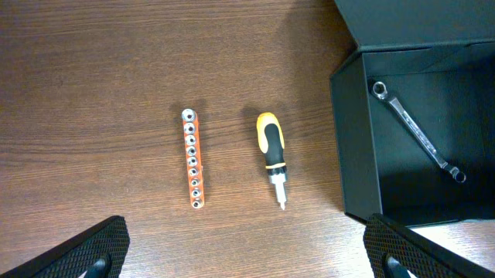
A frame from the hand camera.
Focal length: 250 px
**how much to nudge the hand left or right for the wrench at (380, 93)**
right 17.5 centimeters

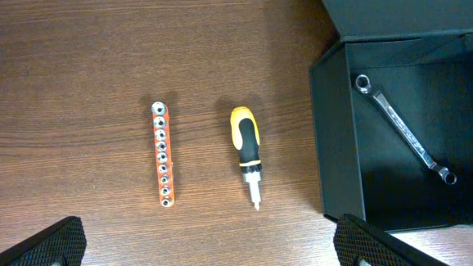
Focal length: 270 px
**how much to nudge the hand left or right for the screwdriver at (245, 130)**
right 3.7 centimeters

